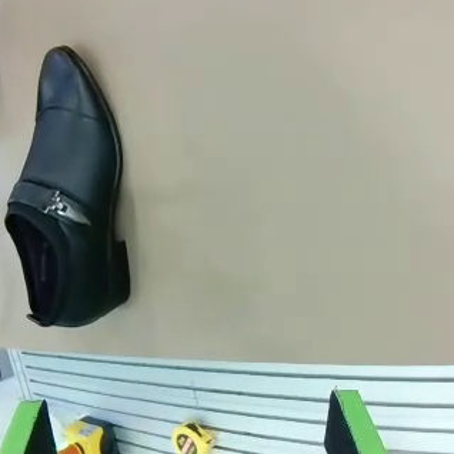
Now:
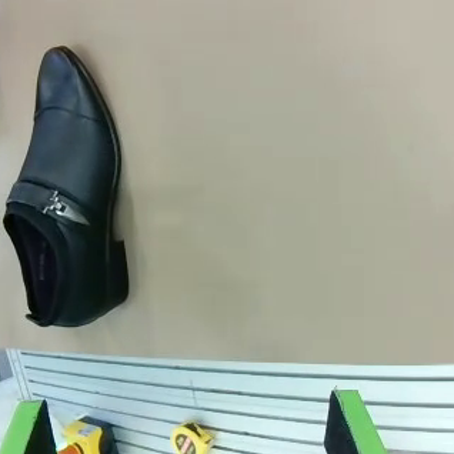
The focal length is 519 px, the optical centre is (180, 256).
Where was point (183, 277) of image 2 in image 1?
[185, 277]
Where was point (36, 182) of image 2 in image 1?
[37, 182]
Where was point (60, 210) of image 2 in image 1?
[62, 210]
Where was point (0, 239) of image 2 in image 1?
[2, 239]
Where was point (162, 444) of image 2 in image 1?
[163, 444]
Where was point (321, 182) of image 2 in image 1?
[324, 182]
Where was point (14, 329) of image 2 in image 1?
[16, 328]
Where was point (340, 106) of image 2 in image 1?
[342, 106]
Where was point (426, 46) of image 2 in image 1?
[428, 46]
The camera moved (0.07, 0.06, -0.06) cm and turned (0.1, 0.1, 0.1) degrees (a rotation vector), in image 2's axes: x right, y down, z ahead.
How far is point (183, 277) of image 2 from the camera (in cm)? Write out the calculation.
In image 1: (185, 277)
Lens distortion: small
With the camera's turn undone = (185, 277) rotated by (-0.1, -0.1, -0.1) degrees = (184, 278)
Disparity in x = 184 - 183 = 1 px, too small to triangulate
Depth ≈ 47.7 cm
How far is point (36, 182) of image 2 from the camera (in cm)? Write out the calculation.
In image 1: (37, 182)
Lens distortion: too large to triangulate
Depth ≈ 46.9 cm
